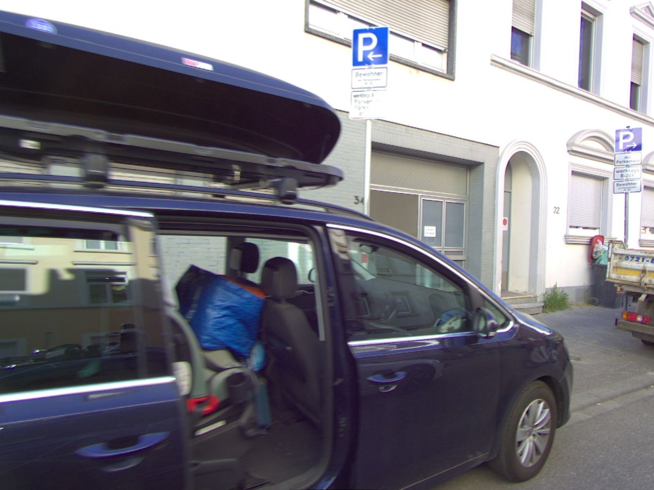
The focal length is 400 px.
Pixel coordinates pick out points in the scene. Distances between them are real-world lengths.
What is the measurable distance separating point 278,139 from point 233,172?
91 centimetres

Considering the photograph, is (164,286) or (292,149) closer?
(164,286)

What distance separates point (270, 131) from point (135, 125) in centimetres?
83

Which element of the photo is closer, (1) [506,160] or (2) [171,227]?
(2) [171,227]

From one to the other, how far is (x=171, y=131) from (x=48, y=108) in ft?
2.04

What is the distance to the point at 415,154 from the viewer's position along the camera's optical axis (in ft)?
24.7

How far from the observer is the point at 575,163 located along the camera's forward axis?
9643 millimetres

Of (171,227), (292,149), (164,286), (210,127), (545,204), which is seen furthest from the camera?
(545,204)

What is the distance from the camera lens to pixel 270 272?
207 centimetres

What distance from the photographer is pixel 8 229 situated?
116 cm

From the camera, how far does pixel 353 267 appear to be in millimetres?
3692

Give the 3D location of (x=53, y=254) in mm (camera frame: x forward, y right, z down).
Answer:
(1253, -830, 28)

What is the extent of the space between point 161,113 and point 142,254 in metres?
1.23

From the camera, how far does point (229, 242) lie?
179cm

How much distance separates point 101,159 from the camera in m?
1.65

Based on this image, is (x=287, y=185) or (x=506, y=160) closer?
(x=287, y=185)

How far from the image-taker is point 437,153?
7.46 metres

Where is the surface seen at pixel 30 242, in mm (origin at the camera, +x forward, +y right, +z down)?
(1305, -934, -7)

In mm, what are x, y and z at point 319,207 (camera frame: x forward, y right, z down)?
(1961, -35, -174)

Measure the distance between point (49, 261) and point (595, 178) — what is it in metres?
12.3

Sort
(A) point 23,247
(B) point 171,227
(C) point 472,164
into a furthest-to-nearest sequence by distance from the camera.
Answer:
(C) point 472,164
(B) point 171,227
(A) point 23,247

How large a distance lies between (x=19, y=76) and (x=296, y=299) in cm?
224

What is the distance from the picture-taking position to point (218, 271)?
120 inches
